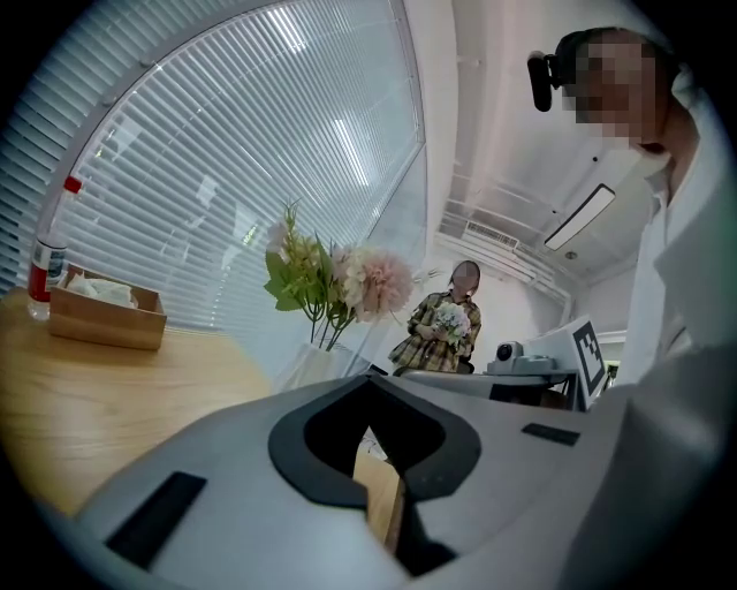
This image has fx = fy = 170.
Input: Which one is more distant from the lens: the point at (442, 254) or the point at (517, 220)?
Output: point at (442, 254)
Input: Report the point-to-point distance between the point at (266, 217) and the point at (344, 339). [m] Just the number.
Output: 1.078
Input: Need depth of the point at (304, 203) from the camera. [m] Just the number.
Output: 0.549
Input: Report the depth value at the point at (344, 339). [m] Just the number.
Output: 1.347
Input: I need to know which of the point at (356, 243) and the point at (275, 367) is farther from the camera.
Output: point at (356, 243)
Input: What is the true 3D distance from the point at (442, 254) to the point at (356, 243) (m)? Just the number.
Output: 2.693
